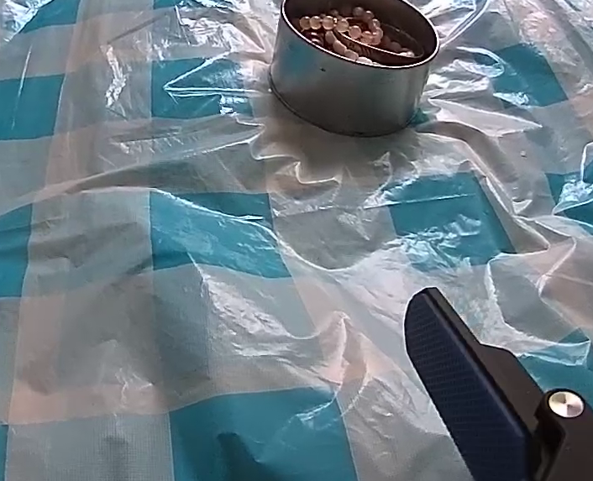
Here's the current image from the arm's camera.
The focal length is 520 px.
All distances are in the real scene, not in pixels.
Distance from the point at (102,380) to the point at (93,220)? 7.8 centimetres
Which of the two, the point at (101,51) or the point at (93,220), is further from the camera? the point at (101,51)
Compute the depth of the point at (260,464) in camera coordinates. 14.4 centimetres
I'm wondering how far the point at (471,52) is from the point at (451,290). 20.0 centimetres
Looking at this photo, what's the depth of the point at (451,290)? 22.0 centimetres
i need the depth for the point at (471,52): 33.8 centimetres
